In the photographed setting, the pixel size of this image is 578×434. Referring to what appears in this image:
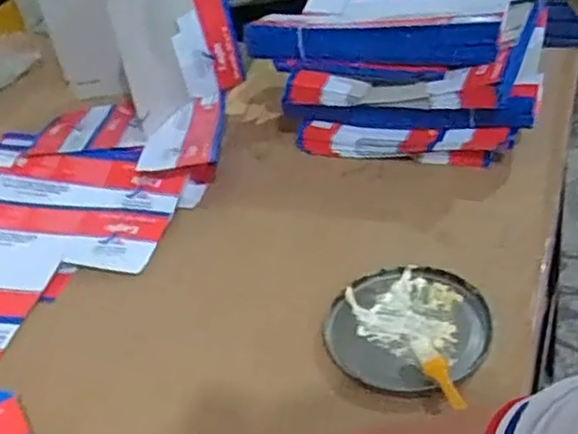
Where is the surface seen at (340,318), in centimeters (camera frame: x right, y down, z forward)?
(5.5, 10.9, 73.4)

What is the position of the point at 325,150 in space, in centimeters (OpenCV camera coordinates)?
(5.3, -9.6, 100.4)

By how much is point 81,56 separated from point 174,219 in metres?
0.432

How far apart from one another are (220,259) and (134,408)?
210 mm

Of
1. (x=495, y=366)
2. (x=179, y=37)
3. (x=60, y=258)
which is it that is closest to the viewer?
(x=495, y=366)

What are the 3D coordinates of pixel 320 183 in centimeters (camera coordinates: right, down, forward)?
(4.4, -4.7, 96.7)

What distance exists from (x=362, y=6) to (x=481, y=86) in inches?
10.73

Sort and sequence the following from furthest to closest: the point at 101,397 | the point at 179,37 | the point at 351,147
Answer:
the point at 179,37 > the point at 351,147 > the point at 101,397

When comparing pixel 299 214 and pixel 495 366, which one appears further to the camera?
pixel 299 214

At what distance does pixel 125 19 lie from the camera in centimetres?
110.6

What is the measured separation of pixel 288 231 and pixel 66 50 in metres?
0.573

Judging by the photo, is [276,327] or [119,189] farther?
[119,189]

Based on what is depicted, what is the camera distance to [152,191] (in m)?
0.942

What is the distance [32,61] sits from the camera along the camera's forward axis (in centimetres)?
134.9

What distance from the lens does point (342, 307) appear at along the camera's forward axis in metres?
0.747

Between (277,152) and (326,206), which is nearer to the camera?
(326,206)

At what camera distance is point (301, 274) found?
83.1cm

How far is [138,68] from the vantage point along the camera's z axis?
1.155m

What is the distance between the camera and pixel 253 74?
3.846 feet

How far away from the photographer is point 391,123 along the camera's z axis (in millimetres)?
953

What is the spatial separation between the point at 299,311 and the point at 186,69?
21.60 inches

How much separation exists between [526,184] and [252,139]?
42.8 centimetres

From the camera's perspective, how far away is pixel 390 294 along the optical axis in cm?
75.5
